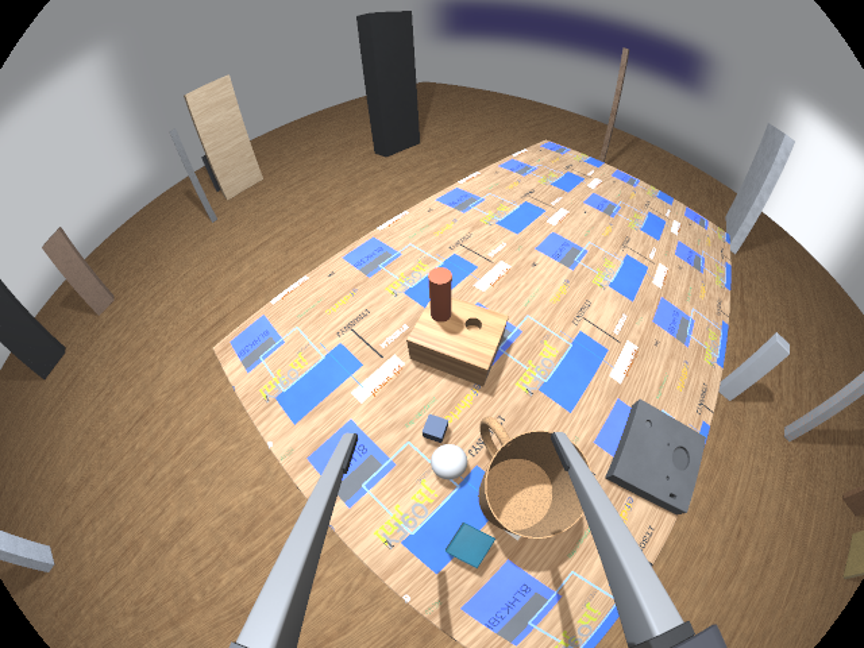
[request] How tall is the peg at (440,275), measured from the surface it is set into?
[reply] 7.0 cm.
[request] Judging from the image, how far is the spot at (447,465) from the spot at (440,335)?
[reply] 15.5 cm.
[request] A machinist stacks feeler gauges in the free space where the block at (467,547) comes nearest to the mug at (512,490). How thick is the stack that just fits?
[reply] 1.1 cm.
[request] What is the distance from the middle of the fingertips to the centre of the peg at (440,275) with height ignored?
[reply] 20.7 cm.
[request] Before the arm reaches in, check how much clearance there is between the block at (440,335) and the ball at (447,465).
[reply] 8.9 cm.
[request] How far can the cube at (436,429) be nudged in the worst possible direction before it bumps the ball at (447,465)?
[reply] 0.8 cm.
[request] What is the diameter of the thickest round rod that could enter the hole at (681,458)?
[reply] 3.3 cm.
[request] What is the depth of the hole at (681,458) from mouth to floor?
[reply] 0.5 cm.
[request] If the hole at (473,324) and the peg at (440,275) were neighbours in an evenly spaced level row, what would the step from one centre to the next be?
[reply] 4.4 cm.
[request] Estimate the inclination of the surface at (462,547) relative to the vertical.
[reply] 90°.
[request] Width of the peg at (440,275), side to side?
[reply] 2.7 cm.
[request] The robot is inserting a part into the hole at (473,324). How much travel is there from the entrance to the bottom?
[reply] 1.6 cm.
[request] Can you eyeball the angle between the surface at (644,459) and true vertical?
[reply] 90°.
